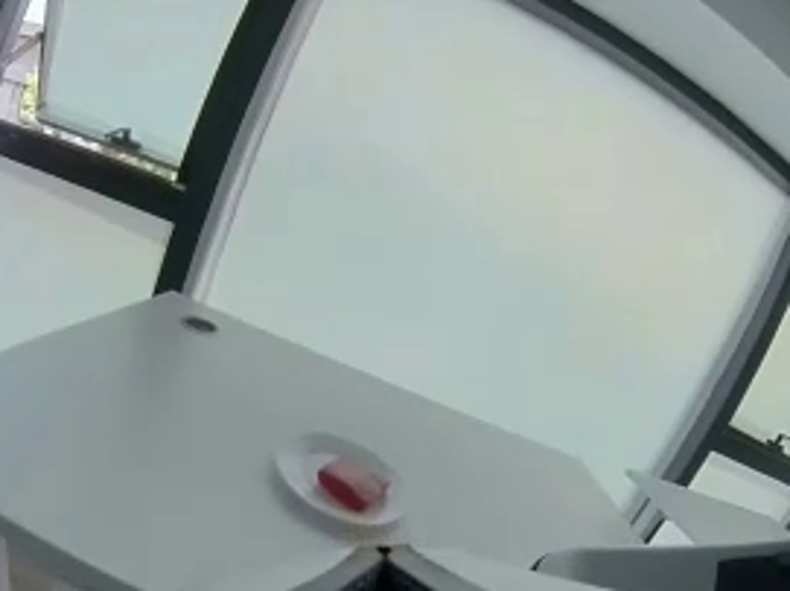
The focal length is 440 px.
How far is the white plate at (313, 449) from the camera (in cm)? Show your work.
True size ≈ 14.0 cm
Edges: (282, 447), (400, 512)
Size in pixels = √((400 − 282)² + (512 − 447)²) = 135 px
Depth = focal length × true size ÷ size in pixels = 440 × 14.0 ÷ 135 = 45.6 cm
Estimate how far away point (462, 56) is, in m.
0.990
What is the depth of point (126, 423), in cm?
38.3
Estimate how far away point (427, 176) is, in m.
1.061
